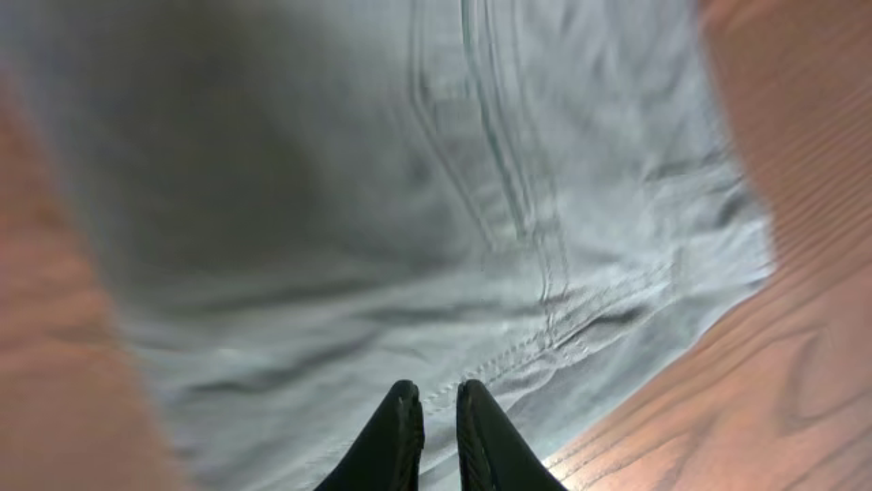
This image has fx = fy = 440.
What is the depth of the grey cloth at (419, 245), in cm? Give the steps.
Physical span ≈ 32.4 cm
Endpoints: (91, 245), (767, 245)
Span in the image = 767 - 91 = 676 px
Depth = focal length · physical span / span in the image = 440 · 32.4 / 676 = 21.1 cm
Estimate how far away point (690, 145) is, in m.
0.232
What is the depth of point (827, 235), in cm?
25.6
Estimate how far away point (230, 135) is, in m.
0.178
